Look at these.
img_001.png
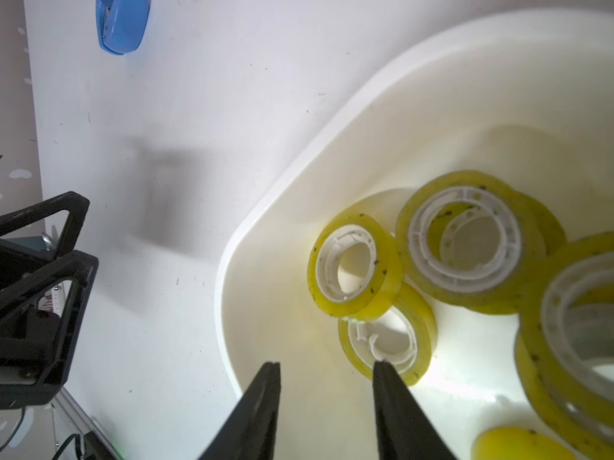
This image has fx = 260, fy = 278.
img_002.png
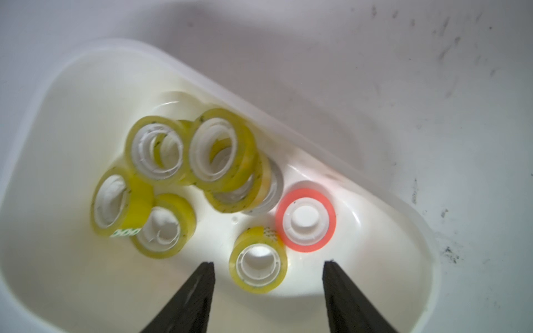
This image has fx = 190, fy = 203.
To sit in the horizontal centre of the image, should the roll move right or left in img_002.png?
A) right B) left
A)

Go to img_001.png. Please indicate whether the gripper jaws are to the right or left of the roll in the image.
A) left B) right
A)

